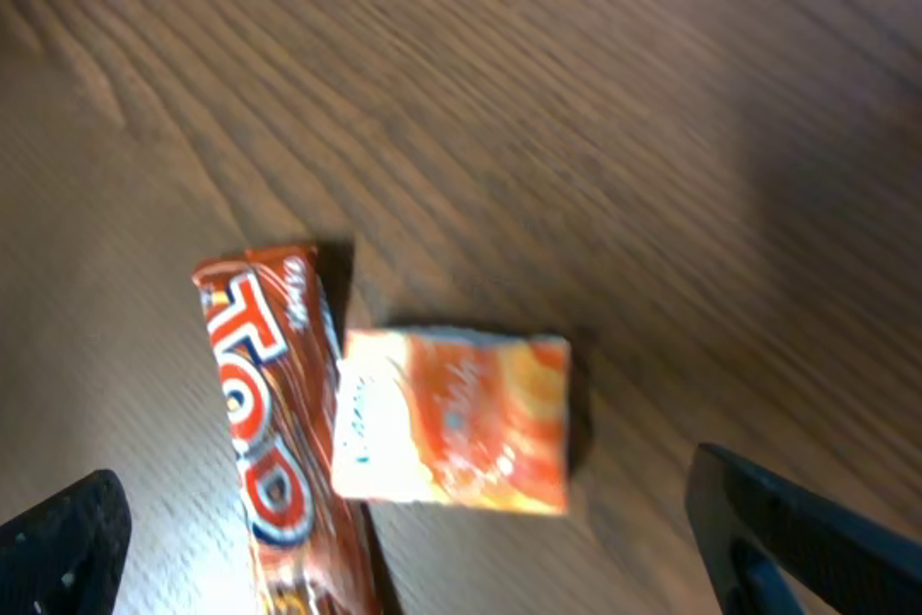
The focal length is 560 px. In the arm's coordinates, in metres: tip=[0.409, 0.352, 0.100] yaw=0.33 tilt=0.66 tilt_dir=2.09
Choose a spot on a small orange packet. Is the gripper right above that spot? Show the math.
Small orange packet: at (448, 419)
Where the gripper would land: (427, 475)
Error right in the picture ≈ 0.006 m
Error up in the picture ≈ 0.016 m
Picture right, in the arm's axes = (cos(yaw), sin(yaw)) = (cos(0.33), sin(0.33)) = (0.946, 0.324)
Picture up, in the arm's axes = (-sin(yaw), cos(yaw)) = (-0.324, 0.946)
Move = error right × picture right + error up × picture up = 0.006 × (0.946, 0.324) + 0.016 × (-0.324, 0.946) = (0.000, 0.017) m
Goal = tip + move = (0.409, 0.352) + (0.000, 0.017) = (0.409, 0.369) m
Length of the move = √(0.000² + 0.017²) = 0.017 m
Lined up (within 0.02 m)? 0.017 < 0.02, so yes
